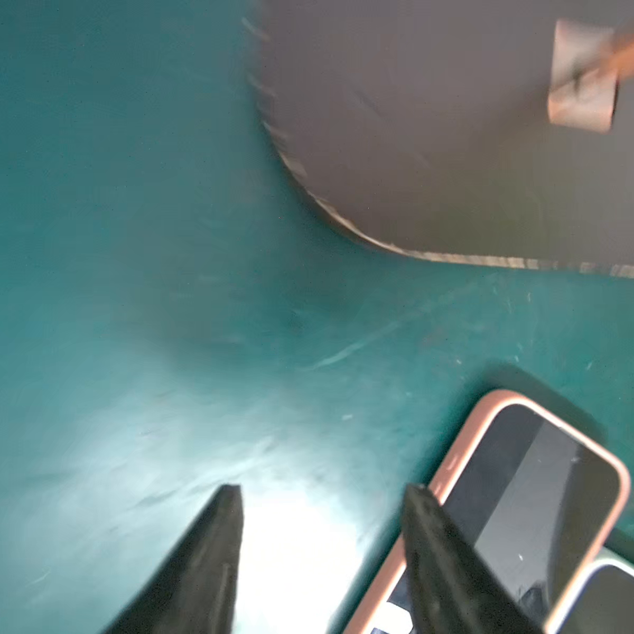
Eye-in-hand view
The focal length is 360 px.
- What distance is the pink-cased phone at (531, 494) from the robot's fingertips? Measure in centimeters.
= 10.0
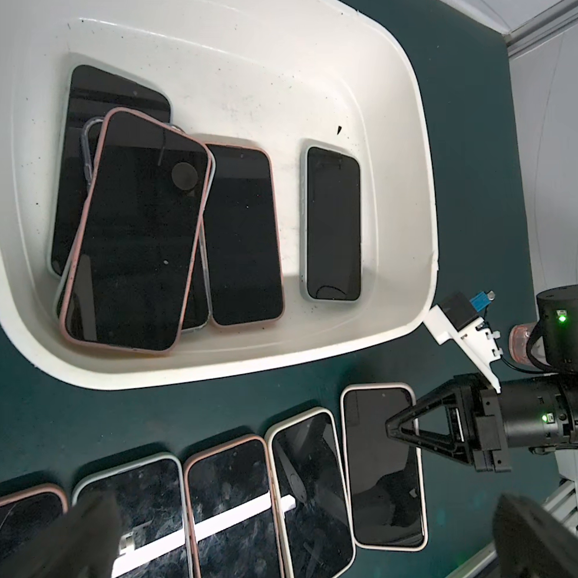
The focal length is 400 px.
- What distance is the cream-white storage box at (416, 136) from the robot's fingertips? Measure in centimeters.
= 37.5
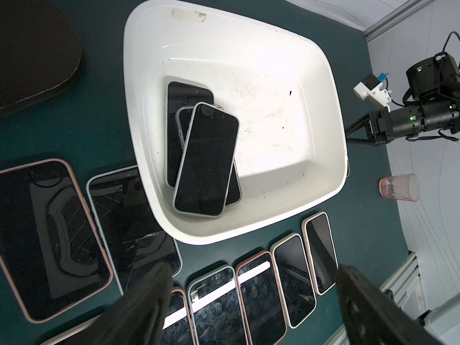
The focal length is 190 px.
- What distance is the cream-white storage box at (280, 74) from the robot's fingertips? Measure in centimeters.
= 38.8
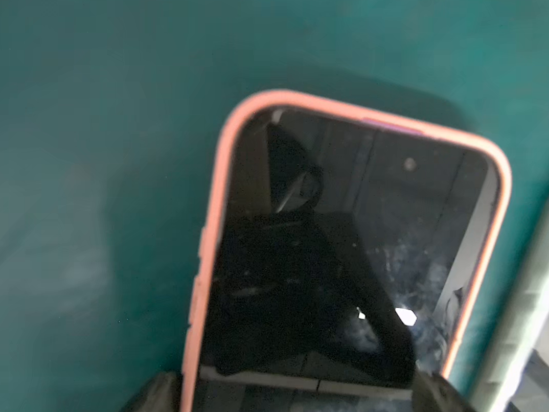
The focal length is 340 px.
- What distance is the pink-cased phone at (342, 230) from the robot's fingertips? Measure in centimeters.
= 4.6
